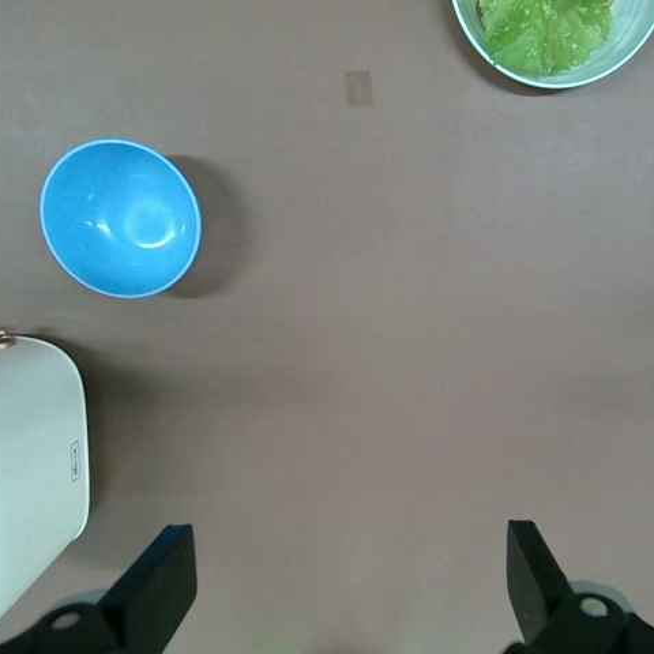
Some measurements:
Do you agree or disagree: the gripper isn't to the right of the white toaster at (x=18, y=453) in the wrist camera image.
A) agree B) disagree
B

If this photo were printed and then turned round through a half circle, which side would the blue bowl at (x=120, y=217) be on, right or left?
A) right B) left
A

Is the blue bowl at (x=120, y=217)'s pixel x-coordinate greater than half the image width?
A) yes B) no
B

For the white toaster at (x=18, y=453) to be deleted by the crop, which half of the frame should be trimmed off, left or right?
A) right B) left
B

